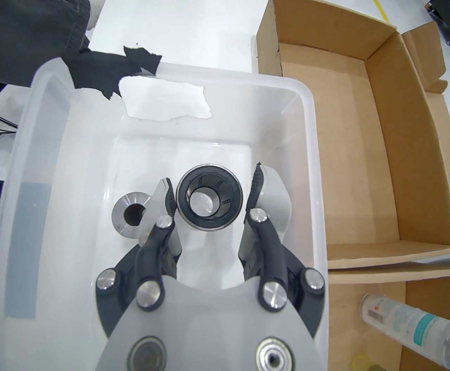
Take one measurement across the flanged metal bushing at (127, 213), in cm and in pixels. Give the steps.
Physical span: about 3.6 cm
Edge pixels: (121, 235), (135, 191)
Span in the image = sqrt((135 - 121)^2 + (235 - 191)^2) = 46 px
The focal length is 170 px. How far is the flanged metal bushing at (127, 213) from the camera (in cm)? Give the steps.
Distance = focal length * physical span / span in the image = 170 * 3.6 / 46 = 13.3 cm
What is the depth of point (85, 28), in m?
0.329
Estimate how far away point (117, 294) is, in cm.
6.3
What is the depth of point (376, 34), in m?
0.230
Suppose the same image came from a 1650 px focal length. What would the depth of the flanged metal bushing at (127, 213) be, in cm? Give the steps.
Distance = focal length * physical span / span in the image = 1650 * 3.6 / 46 = 129.1 cm
